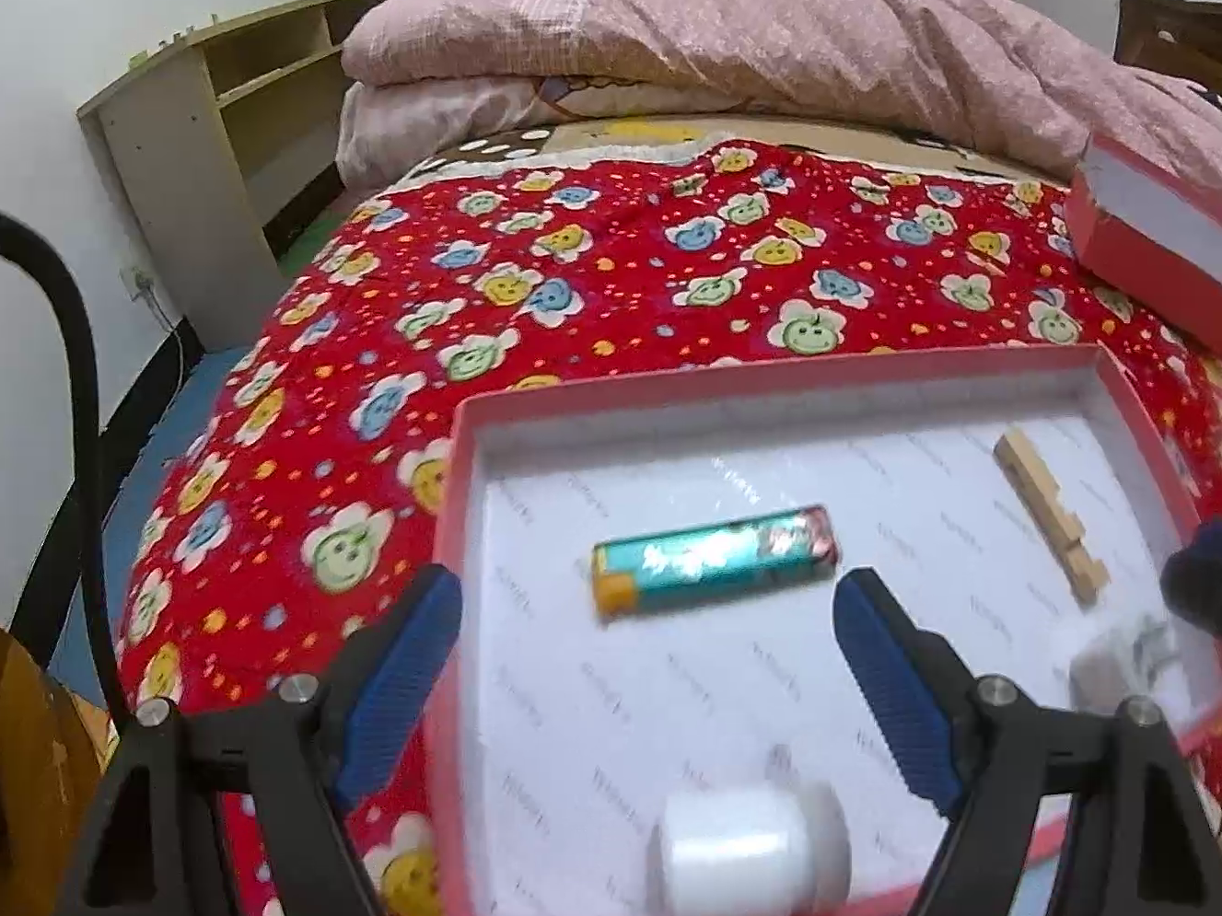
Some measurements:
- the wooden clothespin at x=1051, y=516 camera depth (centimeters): 17.3
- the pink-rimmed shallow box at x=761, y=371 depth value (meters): 0.195
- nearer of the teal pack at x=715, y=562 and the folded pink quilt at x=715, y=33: teal pack
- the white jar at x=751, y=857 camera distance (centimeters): 9.6
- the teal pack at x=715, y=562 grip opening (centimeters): 2.4
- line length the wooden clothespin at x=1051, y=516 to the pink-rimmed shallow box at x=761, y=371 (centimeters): 12.9
